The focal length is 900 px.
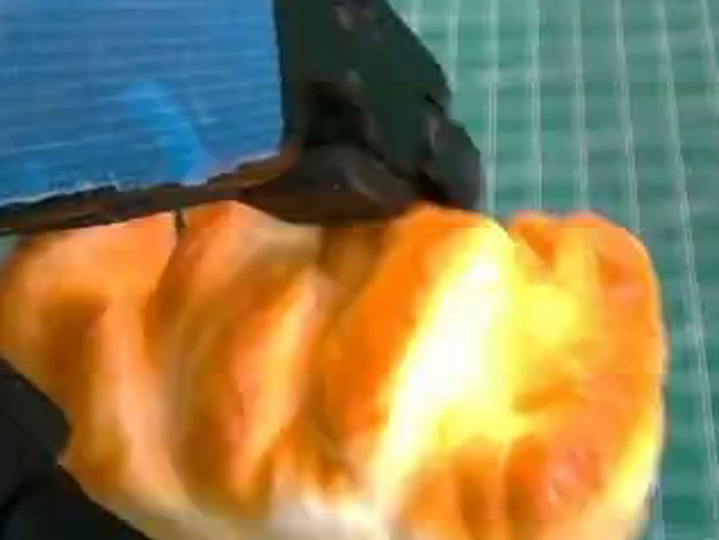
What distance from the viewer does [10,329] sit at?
4.86 inches

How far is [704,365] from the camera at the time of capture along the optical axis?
168mm

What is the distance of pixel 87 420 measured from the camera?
0.390 feet

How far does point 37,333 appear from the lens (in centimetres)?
12.3

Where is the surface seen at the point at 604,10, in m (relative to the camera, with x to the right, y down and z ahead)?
(0.058, -0.062, 0.221)

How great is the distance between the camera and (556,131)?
0.665ft

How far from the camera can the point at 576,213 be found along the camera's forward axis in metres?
0.19

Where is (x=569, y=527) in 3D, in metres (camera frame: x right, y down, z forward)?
(0.027, 0.033, 0.116)

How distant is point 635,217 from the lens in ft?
0.62

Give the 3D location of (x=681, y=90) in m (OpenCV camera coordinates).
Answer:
(0.070, -0.039, 0.205)

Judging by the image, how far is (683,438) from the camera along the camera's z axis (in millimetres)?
160

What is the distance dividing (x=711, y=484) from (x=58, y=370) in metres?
0.11

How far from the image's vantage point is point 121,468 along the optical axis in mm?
119
